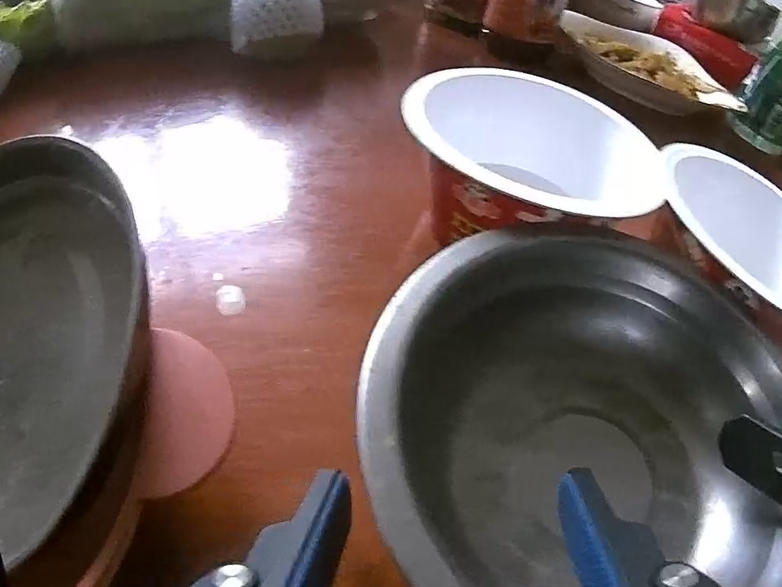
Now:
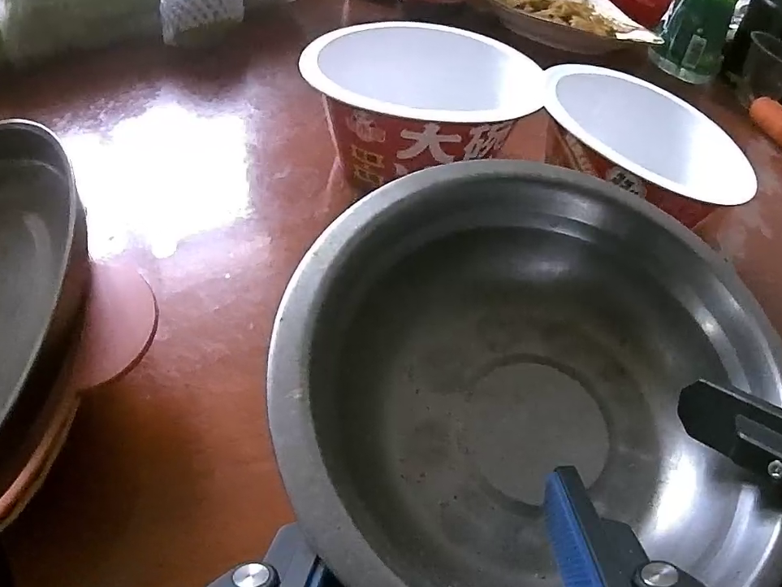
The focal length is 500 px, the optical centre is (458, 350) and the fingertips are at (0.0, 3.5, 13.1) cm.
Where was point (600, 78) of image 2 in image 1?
[709, 163]
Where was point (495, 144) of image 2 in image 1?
[603, 225]
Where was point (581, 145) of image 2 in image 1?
[700, 248]
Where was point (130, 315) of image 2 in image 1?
[202, 405]
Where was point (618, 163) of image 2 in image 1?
[733, 272]
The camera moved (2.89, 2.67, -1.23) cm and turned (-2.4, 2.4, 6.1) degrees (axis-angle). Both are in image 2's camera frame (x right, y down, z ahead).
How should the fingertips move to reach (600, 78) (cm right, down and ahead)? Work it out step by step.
In image 1: (709, 163)
Lens distortion: too large to triangulate
Depth by eye ≈ 21.6 cm
Right of the camera ≈ 7.1 cm
Down from the camera ≈ -13.6 cm
From the fingertips = (right, down, depth) − fingertips = (7.1, -13.6, 21.6) − (0.0, 3.5, 13.1) = (7.1, -17.1, 8.5) cm
Would the fingertips close on that exact spot? no
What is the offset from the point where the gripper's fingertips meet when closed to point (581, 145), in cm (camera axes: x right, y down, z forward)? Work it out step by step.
In image 1: (700, 248)
Lens distortion: too large to triangulate
Depth by eye ≈ 17.7 cm
Right of the camera ≈ 4.7 cm
Down from the camera ≈ -7.9 cm
From the fingertips = (right, down, depth) − fingertips = (4.7, -7.9, 17.7) − (0.0, 3.5, 13.1) = (4.7, -11.4, 4.6) cm
Would the fingertips close on that exact spot? no
